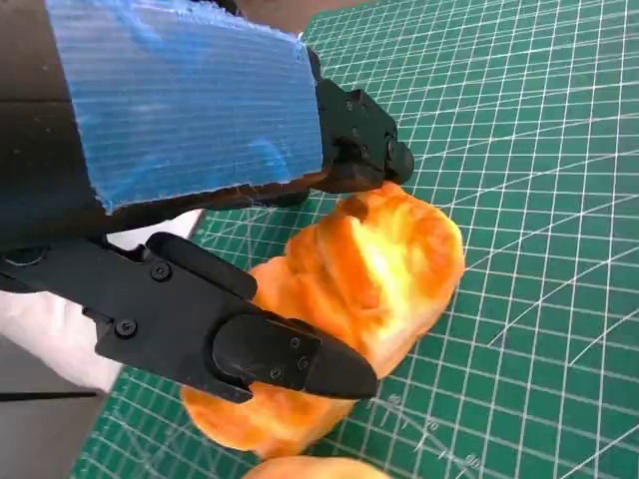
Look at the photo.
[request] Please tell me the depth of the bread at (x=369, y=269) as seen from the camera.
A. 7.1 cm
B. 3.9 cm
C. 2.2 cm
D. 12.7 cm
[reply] D
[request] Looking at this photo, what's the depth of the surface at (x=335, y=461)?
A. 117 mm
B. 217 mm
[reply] A
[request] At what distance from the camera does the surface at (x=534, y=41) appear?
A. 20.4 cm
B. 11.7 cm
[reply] A
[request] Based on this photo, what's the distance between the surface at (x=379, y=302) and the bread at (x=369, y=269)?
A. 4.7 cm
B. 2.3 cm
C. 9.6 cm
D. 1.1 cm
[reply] D
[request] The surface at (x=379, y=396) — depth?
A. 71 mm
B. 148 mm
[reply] B
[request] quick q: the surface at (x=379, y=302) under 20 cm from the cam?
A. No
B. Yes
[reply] B
